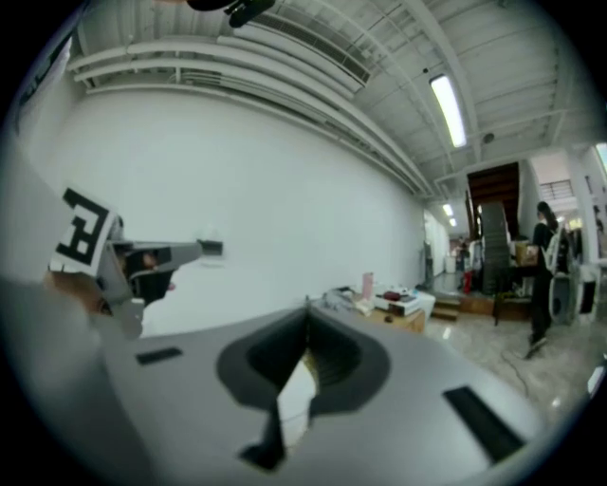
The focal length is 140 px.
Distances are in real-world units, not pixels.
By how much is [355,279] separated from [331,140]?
72.52 inches

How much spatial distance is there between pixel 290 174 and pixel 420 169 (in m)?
2.983

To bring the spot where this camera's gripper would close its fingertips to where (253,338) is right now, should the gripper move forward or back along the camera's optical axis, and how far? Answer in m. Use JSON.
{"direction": "back", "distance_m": 0.048}

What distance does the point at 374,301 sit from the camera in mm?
1060

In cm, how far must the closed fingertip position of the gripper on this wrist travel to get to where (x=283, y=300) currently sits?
117.2

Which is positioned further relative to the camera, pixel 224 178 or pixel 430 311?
pixel 430 311

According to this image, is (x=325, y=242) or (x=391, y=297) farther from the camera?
(x=325, y=242)

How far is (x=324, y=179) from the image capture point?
1.525 m

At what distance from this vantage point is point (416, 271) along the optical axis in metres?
2.854

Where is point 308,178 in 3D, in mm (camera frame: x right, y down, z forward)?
(17, -621, 1410)

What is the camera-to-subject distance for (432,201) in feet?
11.497

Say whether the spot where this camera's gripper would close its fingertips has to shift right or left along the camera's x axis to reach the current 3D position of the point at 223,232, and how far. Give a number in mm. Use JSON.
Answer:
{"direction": "left", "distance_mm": 613}

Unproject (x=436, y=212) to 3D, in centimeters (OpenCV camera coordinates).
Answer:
(443.2, -90.5, 382.0)

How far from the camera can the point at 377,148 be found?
5.677ft

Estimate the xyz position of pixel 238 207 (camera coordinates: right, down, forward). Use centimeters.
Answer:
(-53.7, -24.5, 103.6)

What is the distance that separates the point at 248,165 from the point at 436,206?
214.16 inches

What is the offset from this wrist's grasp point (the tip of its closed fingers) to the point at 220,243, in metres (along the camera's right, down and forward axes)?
(-0.577, -0.020, 0.765)

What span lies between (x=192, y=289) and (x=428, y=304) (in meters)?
2.614

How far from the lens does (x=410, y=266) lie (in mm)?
2623

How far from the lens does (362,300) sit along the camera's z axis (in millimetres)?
1115

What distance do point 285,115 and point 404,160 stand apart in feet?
6.326

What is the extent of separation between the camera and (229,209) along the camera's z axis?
0.997 meters

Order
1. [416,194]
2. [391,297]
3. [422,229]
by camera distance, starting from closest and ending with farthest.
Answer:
[391,297], [416,194], [422,229]

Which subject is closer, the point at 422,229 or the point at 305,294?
the point at 305,294

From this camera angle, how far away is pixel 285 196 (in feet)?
4.115

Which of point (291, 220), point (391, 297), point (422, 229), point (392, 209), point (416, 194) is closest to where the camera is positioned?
point (391, 297)

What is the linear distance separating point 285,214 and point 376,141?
160.9 cm
